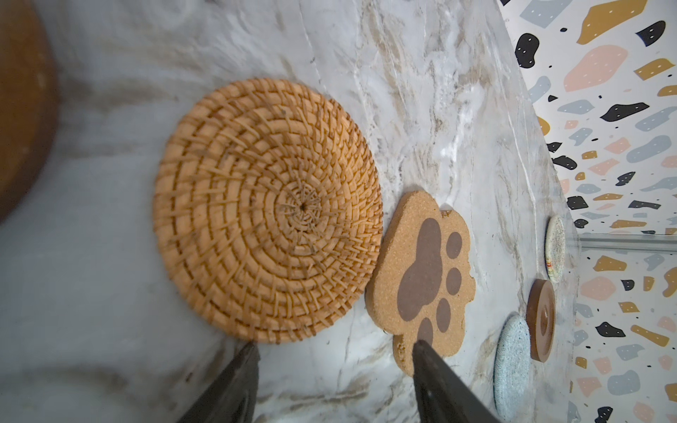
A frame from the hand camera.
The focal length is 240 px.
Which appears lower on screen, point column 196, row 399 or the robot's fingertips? point column 196, row 399
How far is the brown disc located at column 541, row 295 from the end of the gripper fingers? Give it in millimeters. 377 mm
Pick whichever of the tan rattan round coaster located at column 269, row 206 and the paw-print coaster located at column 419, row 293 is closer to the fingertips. the tan rattan round coaster
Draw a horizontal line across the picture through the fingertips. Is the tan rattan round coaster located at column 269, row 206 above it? yes
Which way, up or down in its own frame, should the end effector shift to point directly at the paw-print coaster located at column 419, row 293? down
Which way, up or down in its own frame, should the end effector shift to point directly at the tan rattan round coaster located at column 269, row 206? up
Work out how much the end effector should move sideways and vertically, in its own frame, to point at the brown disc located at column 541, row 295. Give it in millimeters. right: 292 mm; down: 145 mm
